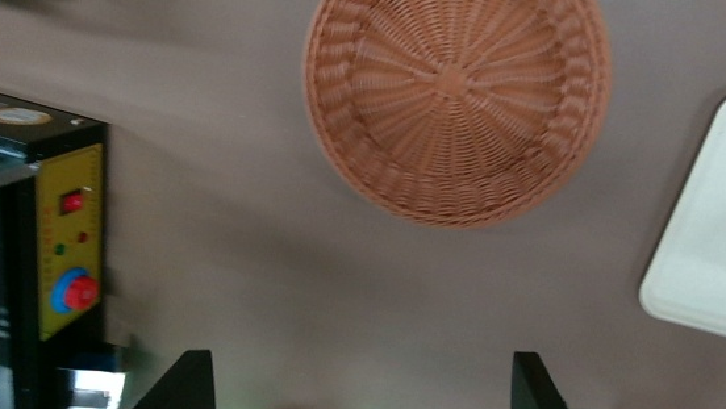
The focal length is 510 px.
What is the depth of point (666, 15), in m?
0.486
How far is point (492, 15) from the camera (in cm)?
50.0
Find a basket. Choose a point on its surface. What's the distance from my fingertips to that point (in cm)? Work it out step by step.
Where the fingertips would meet: at (366, 359), depth ≈ 16.3 cm
Basket: at (458, 51), depth ≈ 51.7 cm
Forward = object depth − fingertip depth = 51.7 − 16.3 = 35.4 cm
Right of the fingertips ≈ 6.7 cm
Down from the fingertips ≈ -19.9 cm
Total distance = √(forward² + right² + down²) = √(35.4² + 6.7² + (-19.9)²) = 41.2 cm
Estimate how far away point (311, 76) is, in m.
0.508
